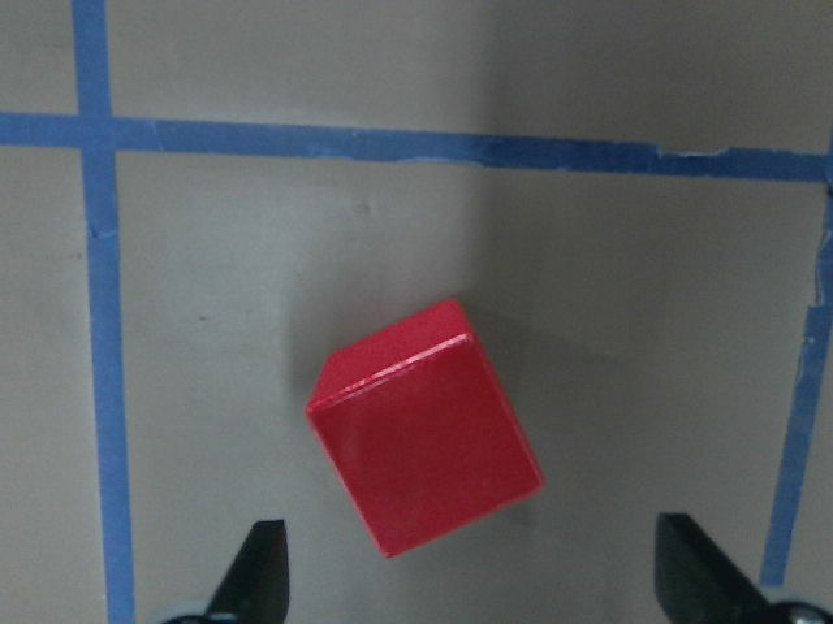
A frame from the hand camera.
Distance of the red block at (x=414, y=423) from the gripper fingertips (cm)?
Distance is 3.3 cm.
